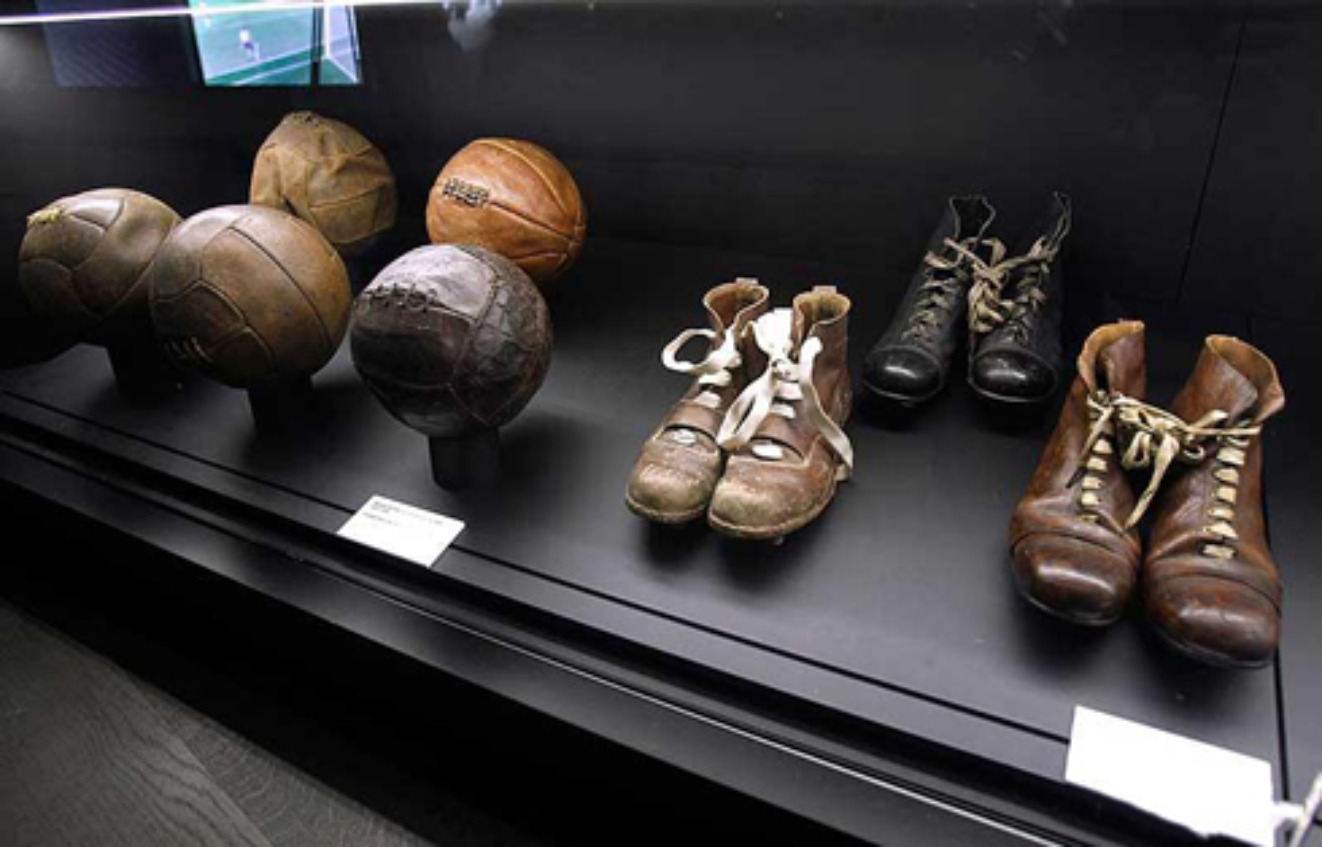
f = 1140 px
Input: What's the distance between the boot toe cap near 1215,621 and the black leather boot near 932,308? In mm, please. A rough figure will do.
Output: 501 millimeters
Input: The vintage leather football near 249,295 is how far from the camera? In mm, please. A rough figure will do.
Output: 1129 millimeters
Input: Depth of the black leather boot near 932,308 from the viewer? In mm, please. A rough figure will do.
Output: 1239 millimeters
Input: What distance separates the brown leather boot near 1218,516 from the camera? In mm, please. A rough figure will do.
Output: 887 millimeters
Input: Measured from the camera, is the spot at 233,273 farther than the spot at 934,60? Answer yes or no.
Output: no
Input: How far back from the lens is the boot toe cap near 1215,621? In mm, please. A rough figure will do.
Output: 830 millimeters
